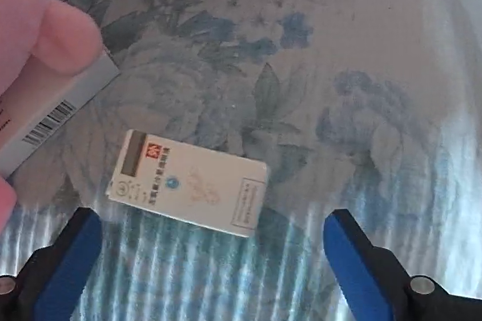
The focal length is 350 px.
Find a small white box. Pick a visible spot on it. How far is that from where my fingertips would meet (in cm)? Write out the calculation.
Where the fingertips would meet: pixel (215, 214), depth ≈ 12.9 cm
Small white box: pixel (186, 183), depth ≈ 13.1 cm
Ahead = object depth - fingertip depth = 13.1 - 12.9 = 0.2 cm
Right of the fingertips ≈ -1.1 cm
Down from the fingertips ≈ -1.2 cm
Total distance = √(ahead² + right² + down²) = √(0.2² + (-1.1)² + (-1.2)²) = 1.6 cm
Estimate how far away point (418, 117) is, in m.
0.163
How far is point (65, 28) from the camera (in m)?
0.140
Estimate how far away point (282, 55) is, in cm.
17.8
